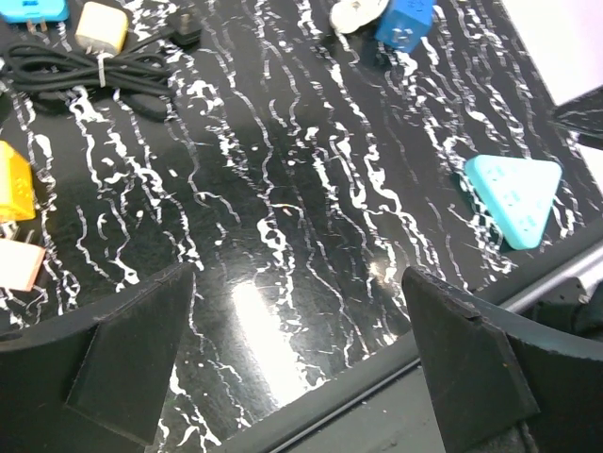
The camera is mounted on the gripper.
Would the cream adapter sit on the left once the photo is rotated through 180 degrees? no
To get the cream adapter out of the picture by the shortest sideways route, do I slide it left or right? left
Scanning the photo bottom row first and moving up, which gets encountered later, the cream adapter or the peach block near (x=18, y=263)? the cream adapter
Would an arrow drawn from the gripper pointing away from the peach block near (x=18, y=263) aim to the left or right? right
